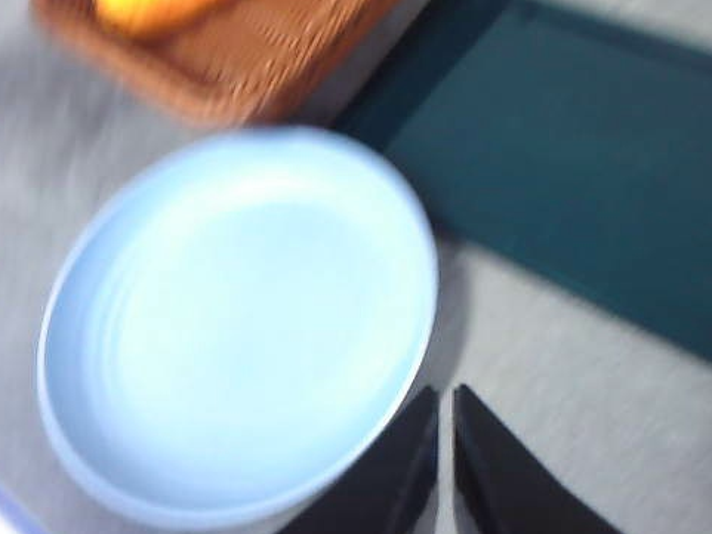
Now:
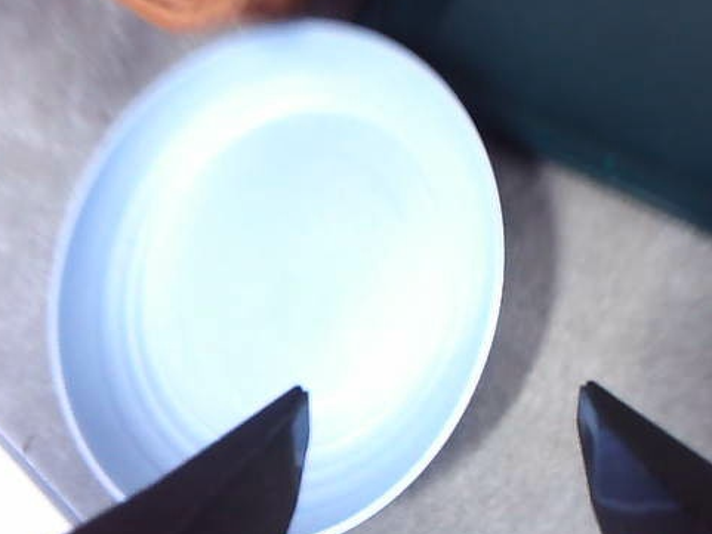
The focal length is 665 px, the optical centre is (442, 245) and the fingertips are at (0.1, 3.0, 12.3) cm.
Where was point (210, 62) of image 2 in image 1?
[212, 152]
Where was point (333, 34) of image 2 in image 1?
[316, 142]
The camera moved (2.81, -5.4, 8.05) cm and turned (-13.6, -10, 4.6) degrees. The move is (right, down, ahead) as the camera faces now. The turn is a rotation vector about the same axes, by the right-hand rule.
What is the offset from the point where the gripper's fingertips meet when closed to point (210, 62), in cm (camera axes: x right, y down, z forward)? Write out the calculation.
In image 1: (212, 152)
Lens distortion: small
With the camera's turn undone = (212, 152) rotated by (13.6, 10, -4.6) degrees = (313, 5)
Parallax in x = 313 - 210 = 103 px
Pixels from centre = 313 - 442 = -129 px
Depth = (focal length * move right - pixels from centre * move ahead) / parallax = (665 * 2.81 - (-129) * 8.05) / 103 = (1868.65 - (-1038.45)) / 103 = 2907.1 / 103 = 28.2 cm
Right of the camera = (x - centre x) * depth / focal length = (210 - 442) * 28.2 / 665 = -9.8 cm
Down from the camera = (y - centre y) * depth / focal length = (62 - 245) * 28.2 / 665 = -7.8 cm
From the fingertips = (right, down, depth) - fingertips = (-9.8, -7.8, 28.2) - (0.1, 3.0, 12.3) = (-9.9, -10.8, 15.9) cm
Between the fingers? no
